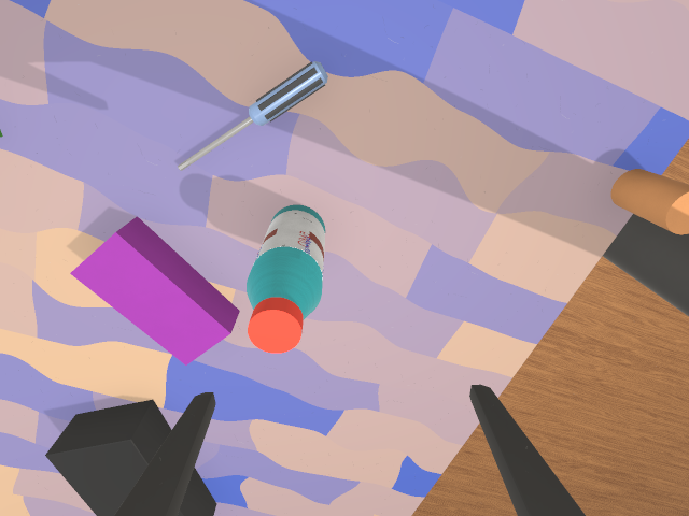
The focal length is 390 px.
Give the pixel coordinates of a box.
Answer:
(118, 457)

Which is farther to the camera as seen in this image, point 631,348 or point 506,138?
point 631,348

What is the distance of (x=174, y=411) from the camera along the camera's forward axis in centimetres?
44.5

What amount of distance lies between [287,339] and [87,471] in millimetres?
352

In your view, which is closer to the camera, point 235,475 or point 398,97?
point 398,97

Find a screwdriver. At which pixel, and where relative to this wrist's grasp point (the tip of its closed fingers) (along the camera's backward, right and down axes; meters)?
(273, 103), offset (-0.166, -0.052, -0.157)

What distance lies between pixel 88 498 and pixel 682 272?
700 millimetres

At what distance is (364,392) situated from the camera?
439 mm

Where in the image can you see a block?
(158,291)

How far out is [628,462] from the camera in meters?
1.62

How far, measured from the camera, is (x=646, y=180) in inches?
12.24

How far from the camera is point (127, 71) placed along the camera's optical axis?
0.29m

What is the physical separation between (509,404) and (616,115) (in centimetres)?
139.0

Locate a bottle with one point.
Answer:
(286, 278)

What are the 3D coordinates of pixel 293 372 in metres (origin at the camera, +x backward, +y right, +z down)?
(-0.424, -0.056, 0.125)

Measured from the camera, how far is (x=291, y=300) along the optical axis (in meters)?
0.23

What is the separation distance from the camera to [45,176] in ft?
1.06

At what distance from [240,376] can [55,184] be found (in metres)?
0.25

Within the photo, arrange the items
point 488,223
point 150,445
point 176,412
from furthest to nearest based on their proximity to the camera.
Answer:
point 176,412
point 150,445
point 488,223

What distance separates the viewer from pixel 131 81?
0.29m

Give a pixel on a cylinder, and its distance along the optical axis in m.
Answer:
(654,199), 0.296 m

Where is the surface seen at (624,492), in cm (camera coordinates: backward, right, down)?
(-171.5, 124.1, 104.1)
